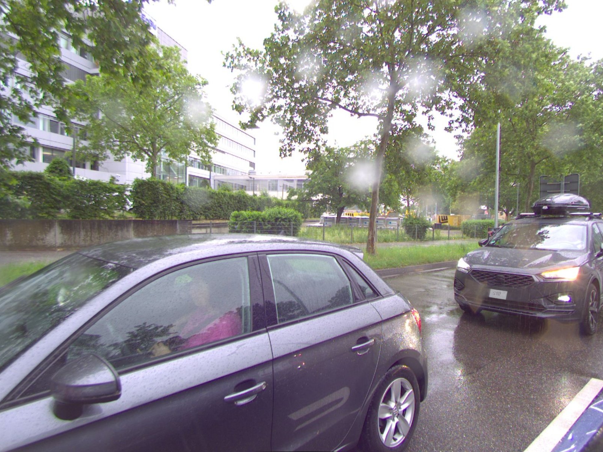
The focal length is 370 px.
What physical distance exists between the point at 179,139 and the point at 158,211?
36.8ft

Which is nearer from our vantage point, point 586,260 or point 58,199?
point 586,260

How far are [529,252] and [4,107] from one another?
9.98 m

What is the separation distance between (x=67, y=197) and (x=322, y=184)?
68.5ft

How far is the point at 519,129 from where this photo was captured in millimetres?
21987

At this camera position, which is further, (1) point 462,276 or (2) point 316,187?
(2) point 316,187

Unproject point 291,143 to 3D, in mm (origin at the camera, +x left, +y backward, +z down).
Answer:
(387, -14380, -3061)

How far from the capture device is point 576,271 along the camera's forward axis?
5018 mm

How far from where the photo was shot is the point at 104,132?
27.5 m

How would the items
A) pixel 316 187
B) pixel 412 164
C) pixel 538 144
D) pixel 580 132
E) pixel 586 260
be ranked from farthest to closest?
1. pixel 316 187
2. pixel 538 144
3. pixel 580 132
4. pixel 412 164
5. pixel 586 260

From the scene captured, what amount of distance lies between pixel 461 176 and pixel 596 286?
72.7 ft

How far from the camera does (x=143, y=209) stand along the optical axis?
1731 cm

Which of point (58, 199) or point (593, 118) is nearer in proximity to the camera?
point (58, 199)

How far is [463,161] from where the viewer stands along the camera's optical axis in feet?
85.6

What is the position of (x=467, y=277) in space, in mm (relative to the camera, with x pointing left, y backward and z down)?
(-2571, -5786, 759)

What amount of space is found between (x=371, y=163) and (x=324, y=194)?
1736 centimetres

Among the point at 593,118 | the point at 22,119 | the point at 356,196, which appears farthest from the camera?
the point at 356,196

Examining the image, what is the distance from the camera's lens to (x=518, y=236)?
741cm

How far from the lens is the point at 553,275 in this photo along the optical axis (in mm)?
5062

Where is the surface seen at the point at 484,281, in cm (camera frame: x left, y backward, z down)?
(-273, -559, 79)

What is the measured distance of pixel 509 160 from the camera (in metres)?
22.5

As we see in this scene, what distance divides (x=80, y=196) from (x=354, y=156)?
76.5ft

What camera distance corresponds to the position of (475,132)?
23.8 m
